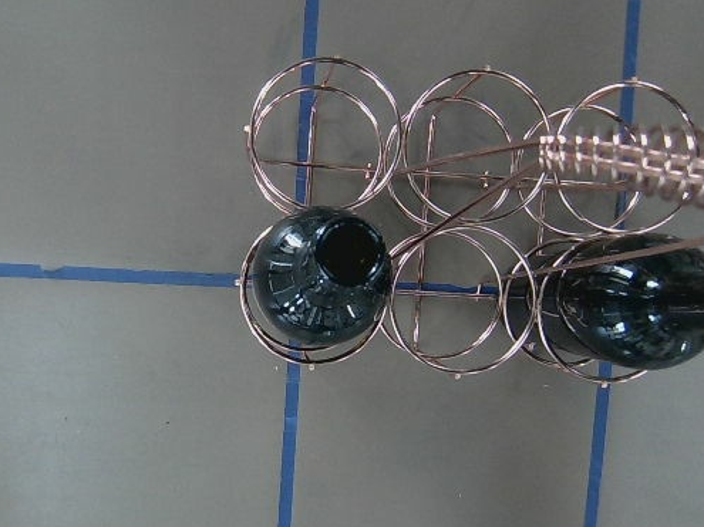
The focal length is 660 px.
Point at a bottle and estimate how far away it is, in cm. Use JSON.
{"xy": [322, 260], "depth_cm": 23.5}
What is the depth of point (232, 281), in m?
0.488
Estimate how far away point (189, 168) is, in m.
0.480
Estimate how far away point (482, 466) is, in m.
0.505
